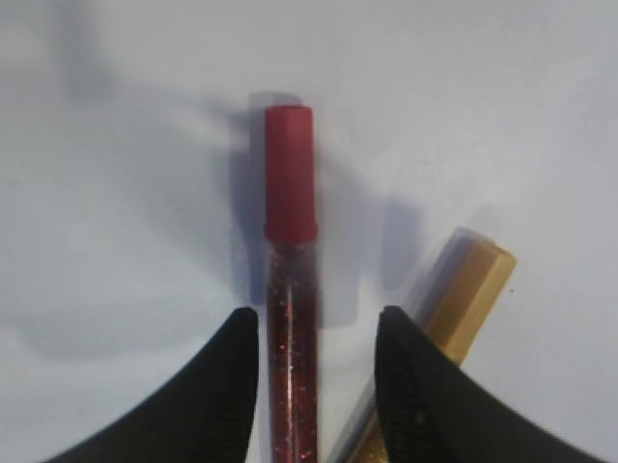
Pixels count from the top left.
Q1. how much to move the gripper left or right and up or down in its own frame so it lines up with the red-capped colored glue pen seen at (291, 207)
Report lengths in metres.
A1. left by 0.007, then up by 0.036

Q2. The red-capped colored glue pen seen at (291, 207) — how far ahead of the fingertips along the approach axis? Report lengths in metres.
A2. 0.009

